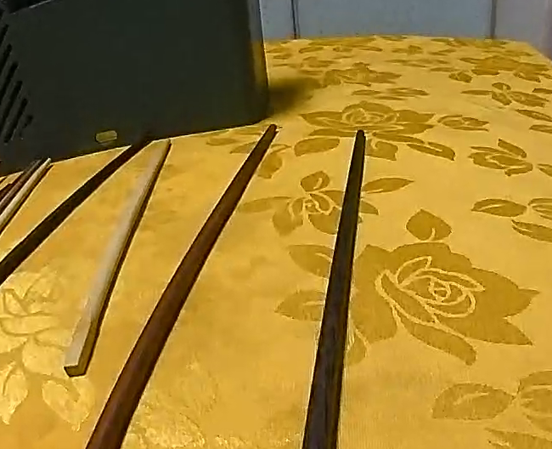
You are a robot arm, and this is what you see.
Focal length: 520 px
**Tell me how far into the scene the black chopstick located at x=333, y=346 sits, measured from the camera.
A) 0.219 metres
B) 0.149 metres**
B

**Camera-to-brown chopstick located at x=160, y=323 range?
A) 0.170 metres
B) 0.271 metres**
A

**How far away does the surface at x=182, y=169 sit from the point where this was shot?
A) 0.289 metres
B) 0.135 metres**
A

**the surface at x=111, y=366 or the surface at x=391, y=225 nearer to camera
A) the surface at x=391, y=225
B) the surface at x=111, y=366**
B

